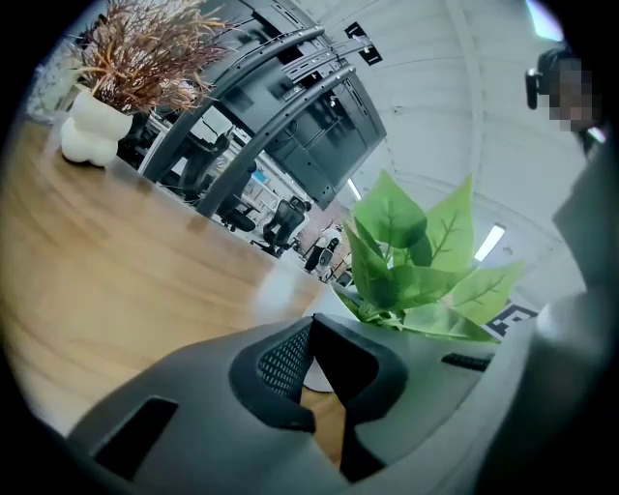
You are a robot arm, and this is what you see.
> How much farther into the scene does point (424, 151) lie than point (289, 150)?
Around 116.7 cm, I think.
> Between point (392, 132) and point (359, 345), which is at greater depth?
Point (392, 132) lies farther out.
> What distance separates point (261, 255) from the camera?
Somewhere near 33.1 cm.
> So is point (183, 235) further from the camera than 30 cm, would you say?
No
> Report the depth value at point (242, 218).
The depth is 173.4 cm.
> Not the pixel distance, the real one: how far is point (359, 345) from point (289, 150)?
Just about 63.4 cm.
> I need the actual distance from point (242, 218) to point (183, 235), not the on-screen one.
That's roughly 174.7 cm.
